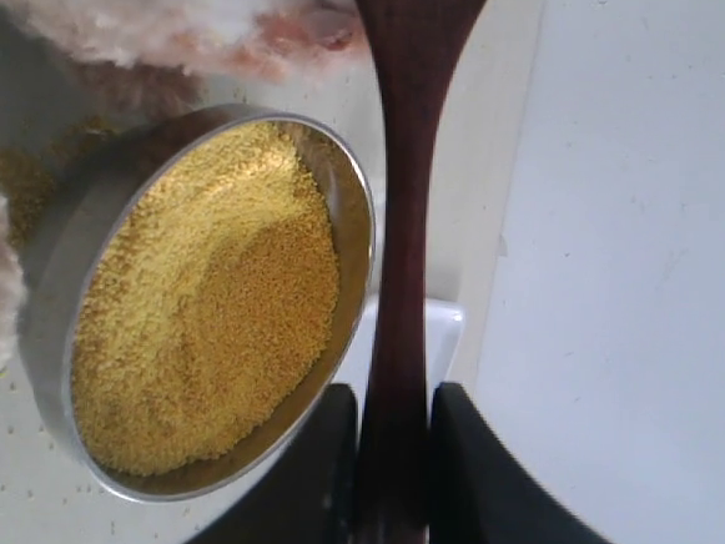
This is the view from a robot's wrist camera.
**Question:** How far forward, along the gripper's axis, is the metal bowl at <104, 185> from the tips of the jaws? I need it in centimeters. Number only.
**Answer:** 6.4

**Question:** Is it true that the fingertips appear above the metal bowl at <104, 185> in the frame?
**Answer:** no

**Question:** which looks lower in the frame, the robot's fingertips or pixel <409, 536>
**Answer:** pixel <409, 536>

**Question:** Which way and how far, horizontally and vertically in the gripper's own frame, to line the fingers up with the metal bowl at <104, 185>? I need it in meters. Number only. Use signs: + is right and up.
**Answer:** (-0.078, 0.033)

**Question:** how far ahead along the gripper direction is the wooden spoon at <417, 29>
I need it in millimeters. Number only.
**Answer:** 11

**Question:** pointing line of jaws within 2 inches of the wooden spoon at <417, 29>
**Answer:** no

